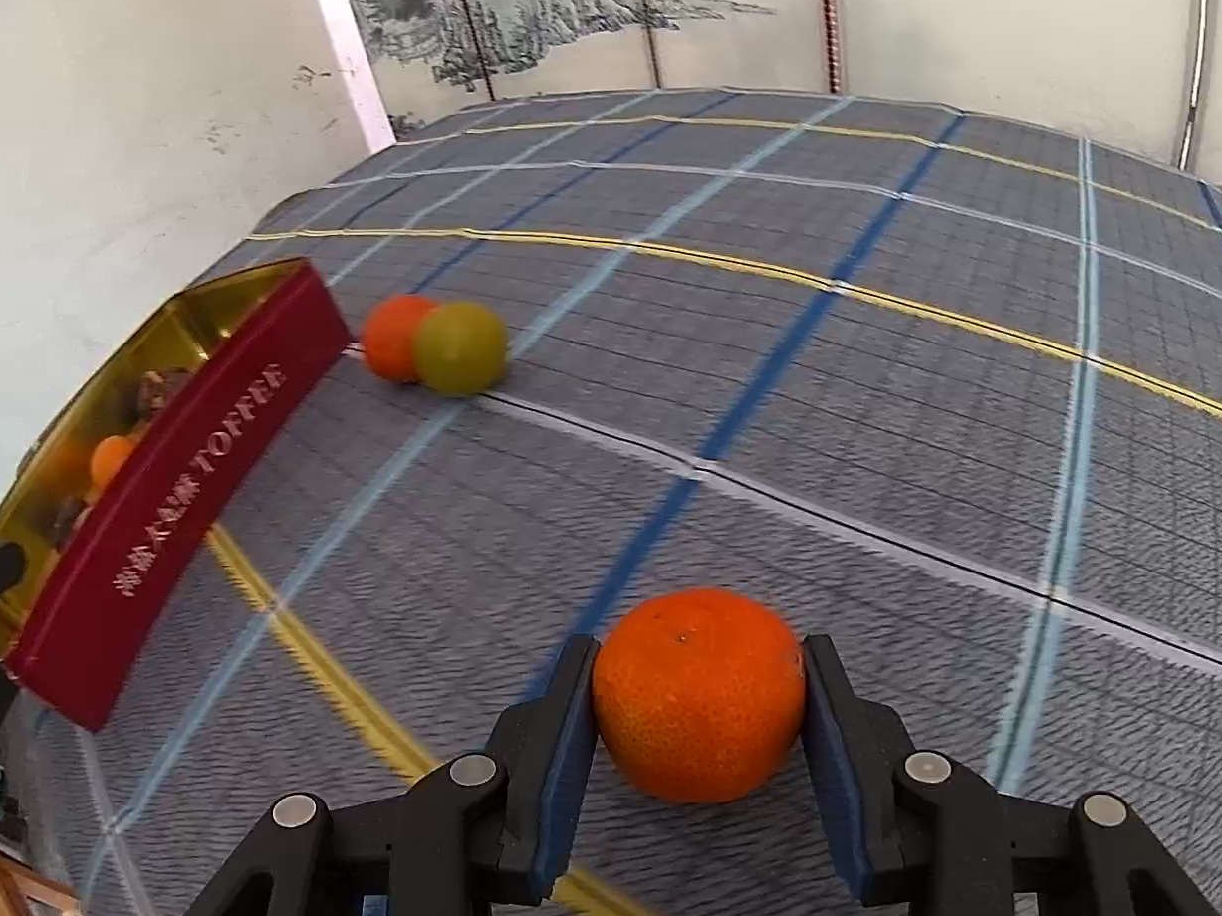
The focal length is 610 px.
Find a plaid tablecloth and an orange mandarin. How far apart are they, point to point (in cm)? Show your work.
Plaid tablecloth: pixel (999, 377), depth ~ 18.9 cm
Orange mandarin: pixel (697, 693), depth ~ 9.4 cm
Difference across the image ~ 12.6 cm
Depth difference = 18.9 - 9.4 = 9.5 cm
Distance = sqrt(difference across the image**2 + depth difference**2) = sqrt(12.6**2 + 9.5**2) = 15.8 cm
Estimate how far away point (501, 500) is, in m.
0.181
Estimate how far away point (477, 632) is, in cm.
15.2
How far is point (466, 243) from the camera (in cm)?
32.3
